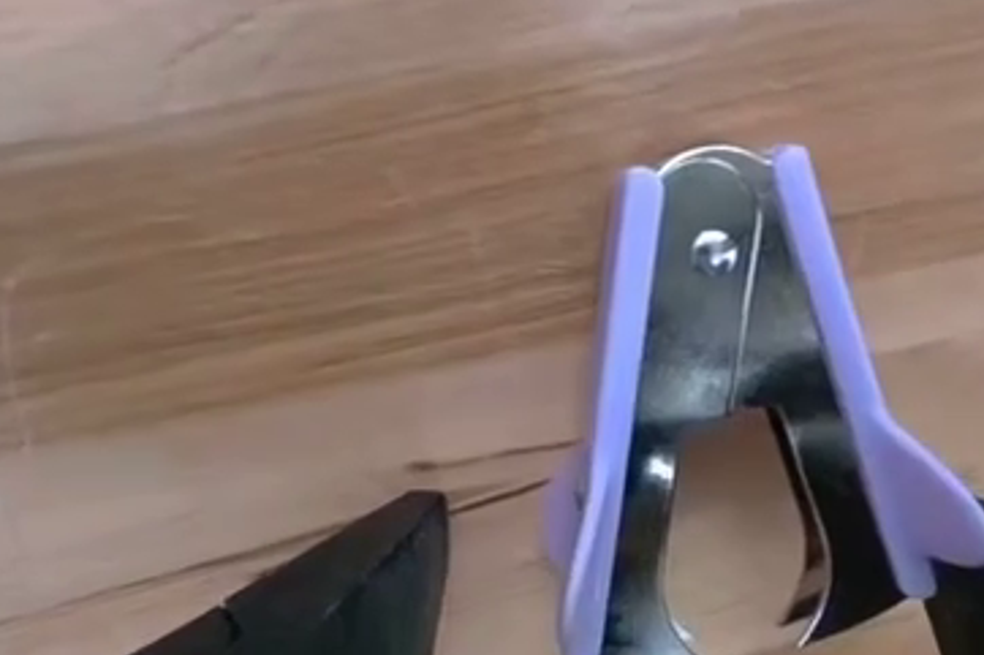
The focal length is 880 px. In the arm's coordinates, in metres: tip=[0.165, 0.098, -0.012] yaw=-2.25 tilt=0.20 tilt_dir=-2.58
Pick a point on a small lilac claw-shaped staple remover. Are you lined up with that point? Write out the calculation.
Small lilac claw-shaped staple remover: at (729, 319)
Where the gripper would land: (695, 521)
Offset right in the picture ≈ 0.002 m
Offset up in the picture ≈ 0.027 m
Picture right, in the arm's axes = (cos(yaw), sin(yaw)) = (cos(-2.25), sin(-2.25)) = (-0.628, -0.778)
Picture up, in the arm's axes = (-sin(yaw), cos(yaw)) = (0.778, -0.628)
Move = offset right × picture right + offset up × picture up = 0.002 × (-0.628, -0.778) + 0.027 × (0.778, -0.628) = (0.020, -0.019) m
New position = tip + move = (0.165, 0.098) + (0.020, -0.019) = (0.185, 0.079) m
Length of the move = √(0.020² + (-0.019)²) = 0.028 m
Lined up (within 0.02 m)? 0.028 ≥ 0.02, so no
